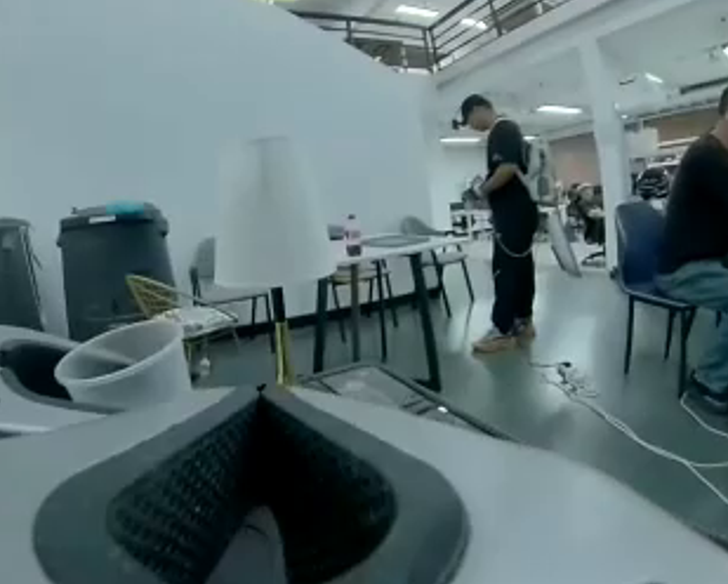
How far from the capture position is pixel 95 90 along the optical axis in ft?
5.668

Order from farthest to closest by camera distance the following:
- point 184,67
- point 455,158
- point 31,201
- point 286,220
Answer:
1. point 455,158
2. point 184,67
3. point 31,201
4. point 286,220

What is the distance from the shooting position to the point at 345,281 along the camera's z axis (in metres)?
2.530

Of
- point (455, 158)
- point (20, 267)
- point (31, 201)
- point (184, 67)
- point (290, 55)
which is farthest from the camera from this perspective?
point (455, 158)

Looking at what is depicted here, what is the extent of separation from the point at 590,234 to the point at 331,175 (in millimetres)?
4474

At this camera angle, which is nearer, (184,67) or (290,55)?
(184,67)

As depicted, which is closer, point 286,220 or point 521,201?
point 286,220

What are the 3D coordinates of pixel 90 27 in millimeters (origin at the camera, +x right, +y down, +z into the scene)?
(-1878, -1866, 1581)

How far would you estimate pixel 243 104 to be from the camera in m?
2.320

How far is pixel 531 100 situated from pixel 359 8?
154.35 inches

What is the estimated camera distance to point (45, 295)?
5.961 feet

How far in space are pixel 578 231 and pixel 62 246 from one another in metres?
7.837

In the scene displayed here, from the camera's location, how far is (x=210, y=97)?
2.176 metres

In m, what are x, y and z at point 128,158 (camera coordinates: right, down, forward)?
(-1.593, -0.879, 1.962)

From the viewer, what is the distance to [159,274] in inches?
66.77

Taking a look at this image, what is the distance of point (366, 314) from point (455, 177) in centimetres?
606.1

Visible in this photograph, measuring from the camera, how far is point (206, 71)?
6.922ft

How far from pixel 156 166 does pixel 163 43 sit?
3.160 feet

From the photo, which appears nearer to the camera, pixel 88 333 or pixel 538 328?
pixel 88 333

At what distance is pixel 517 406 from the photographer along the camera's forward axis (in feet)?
5.699

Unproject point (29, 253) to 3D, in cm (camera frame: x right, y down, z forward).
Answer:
(-183.8, -12.8, 143.3)

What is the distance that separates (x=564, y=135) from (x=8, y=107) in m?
9.511

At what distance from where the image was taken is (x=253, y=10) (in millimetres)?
2171
